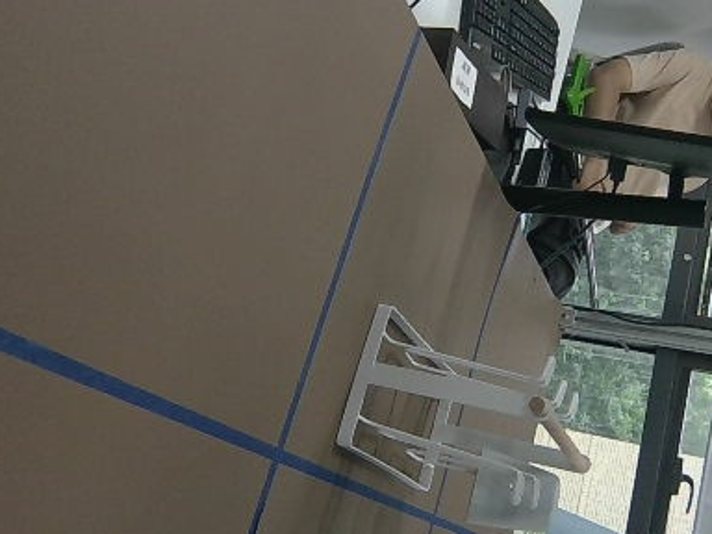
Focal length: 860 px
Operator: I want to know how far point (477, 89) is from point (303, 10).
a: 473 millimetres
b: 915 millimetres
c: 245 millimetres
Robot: a
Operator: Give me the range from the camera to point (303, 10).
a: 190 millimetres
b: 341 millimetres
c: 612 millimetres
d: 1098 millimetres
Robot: c
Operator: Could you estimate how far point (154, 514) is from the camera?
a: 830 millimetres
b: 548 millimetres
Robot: b
